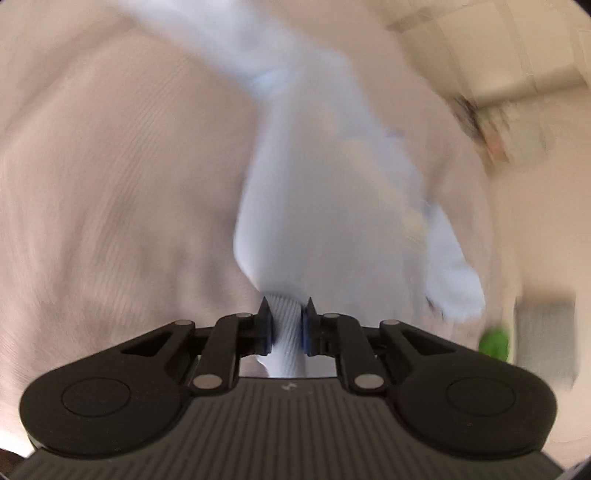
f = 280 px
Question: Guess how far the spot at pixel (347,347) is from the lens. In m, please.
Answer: Roughly 0.078 metres.

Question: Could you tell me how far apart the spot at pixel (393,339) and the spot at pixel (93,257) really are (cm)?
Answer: Roughly 14.9 centimetres.

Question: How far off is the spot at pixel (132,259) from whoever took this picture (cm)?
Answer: Roughly 13.8 centimetres.

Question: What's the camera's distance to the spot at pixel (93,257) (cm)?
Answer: Roughly 12.2 centimetres.

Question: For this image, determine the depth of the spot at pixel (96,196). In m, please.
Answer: Roughly 0.128 metres.

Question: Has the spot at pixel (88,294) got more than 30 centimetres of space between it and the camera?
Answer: No.

